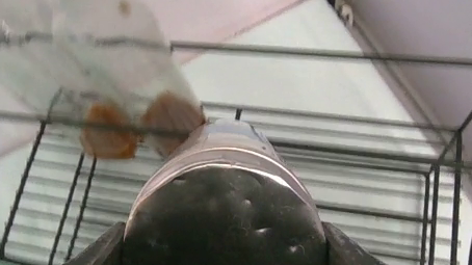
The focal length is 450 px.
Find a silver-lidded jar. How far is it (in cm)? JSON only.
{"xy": [223, 257], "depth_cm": 11.5}
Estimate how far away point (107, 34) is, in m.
0.275
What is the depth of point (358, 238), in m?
0.529
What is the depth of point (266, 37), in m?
0.651
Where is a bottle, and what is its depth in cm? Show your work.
Location: (106, 18)
Edge pixels: (80, 44), (140, 2)
Size in pixels = √((140 − 80)² + (44 − 2)²) = 73 px
True size ≈ 4.6 cm
Depth = focal length × true size / size in pixels = 450 × 4.6 / 73 = 28.4 cm
